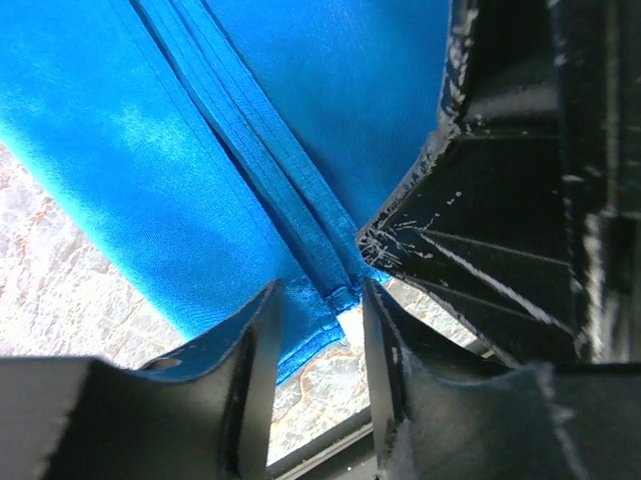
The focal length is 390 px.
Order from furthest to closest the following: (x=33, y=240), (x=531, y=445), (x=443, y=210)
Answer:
(x=33, y=240) > (x=443, y=210) > (x=531, y=445)

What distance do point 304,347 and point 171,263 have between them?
6.0 centimetres

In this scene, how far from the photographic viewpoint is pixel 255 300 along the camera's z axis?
0.403 ft

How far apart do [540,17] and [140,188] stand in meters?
0.132

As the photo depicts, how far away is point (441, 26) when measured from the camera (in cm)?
13.3

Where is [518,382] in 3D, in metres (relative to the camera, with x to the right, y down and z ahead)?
(0.019, 0.014, 0.038)

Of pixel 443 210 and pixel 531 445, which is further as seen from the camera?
pixel 443 210

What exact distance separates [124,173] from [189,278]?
44 mm

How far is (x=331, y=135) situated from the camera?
0.468 feet

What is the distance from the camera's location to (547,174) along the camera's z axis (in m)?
0.062

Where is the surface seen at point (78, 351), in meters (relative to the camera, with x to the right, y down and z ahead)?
(-0.113, 0.050, 0.178)

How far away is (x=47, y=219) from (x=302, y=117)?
0.374 feet

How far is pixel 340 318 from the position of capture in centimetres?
16.8

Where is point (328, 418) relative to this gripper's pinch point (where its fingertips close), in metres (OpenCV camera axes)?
(0.002, 0.065, 0.034)

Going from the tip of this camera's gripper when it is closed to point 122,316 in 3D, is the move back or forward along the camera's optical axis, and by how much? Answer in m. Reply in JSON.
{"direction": "forward", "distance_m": 0.023}

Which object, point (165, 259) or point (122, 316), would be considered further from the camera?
point (122, 316)

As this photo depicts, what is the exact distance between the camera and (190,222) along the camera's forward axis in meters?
0.144

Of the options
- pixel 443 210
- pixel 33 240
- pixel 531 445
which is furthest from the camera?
pixel 33 240

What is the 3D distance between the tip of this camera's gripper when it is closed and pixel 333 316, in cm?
1.2

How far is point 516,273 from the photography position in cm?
7.8

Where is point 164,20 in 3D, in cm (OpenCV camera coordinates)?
(-5.5, -7.5, 13.2)

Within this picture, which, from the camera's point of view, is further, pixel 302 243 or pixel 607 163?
pixel 302 243

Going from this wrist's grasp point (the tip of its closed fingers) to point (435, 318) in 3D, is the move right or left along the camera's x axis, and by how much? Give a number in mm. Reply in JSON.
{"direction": "right", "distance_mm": 48}

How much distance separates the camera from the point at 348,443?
0.621 ft

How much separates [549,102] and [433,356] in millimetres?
54

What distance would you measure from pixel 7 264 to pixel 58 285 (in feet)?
0.074

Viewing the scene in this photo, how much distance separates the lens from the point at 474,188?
0.076 meters
